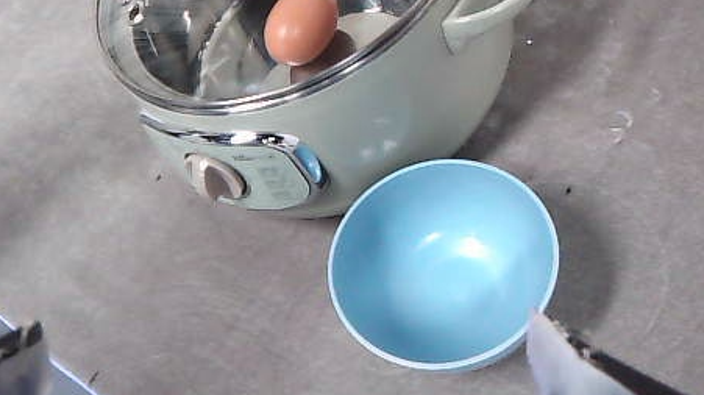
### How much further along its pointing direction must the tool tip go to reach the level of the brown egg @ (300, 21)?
Around 343 mm.

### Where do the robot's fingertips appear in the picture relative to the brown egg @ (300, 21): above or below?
Below.

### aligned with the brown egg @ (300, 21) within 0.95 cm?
No.

